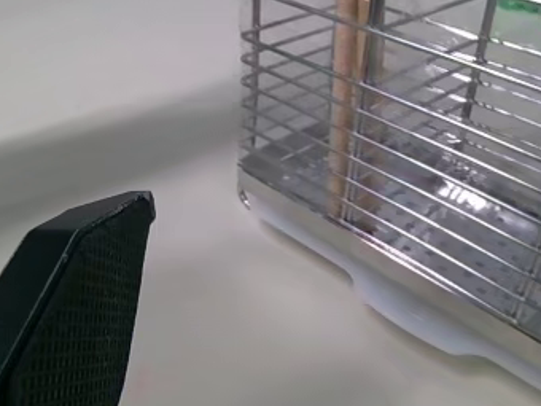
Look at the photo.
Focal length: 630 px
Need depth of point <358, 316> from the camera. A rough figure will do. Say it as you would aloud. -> Two hundred sixty-two millimetres
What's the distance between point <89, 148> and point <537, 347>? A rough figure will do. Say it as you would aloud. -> Two hundred forty-six millimetres
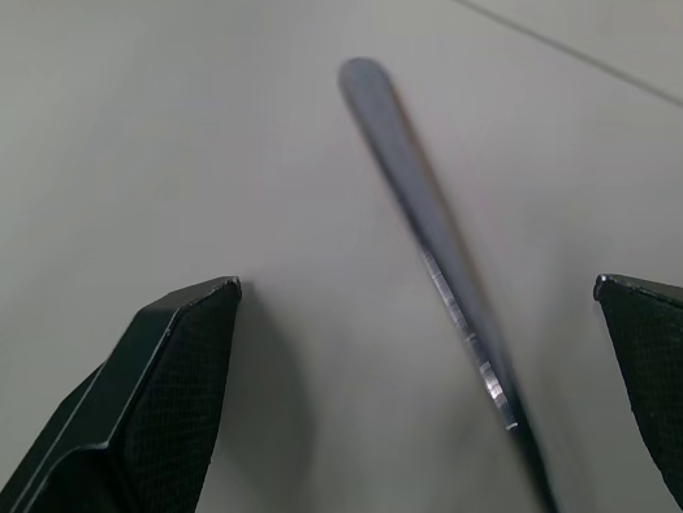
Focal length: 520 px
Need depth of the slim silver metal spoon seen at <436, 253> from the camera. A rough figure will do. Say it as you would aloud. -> One hundred seven millimetres
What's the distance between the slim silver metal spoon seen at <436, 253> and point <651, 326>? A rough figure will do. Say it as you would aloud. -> Forty-one millimetres
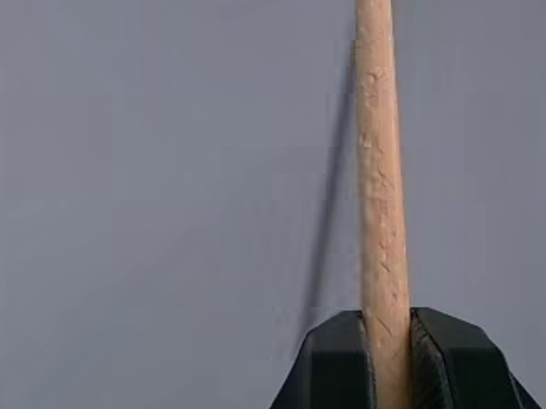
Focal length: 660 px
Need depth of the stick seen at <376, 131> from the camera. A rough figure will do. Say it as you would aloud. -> One hundred two millimetres
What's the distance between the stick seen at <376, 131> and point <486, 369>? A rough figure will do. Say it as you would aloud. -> Forty-four millimetres
